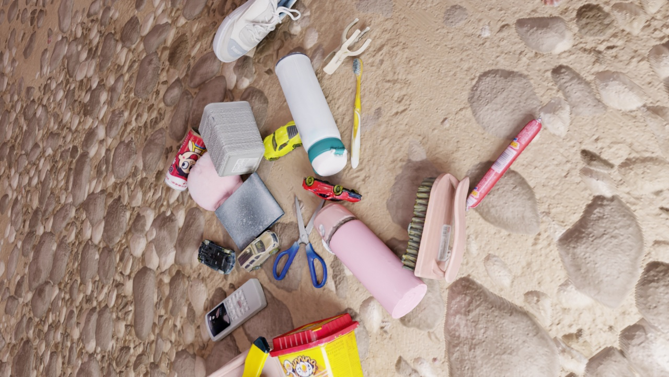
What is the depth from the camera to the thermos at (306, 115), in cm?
82.2
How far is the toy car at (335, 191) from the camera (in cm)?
77.9
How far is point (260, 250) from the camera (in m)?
0.85
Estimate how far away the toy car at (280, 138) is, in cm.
87.9
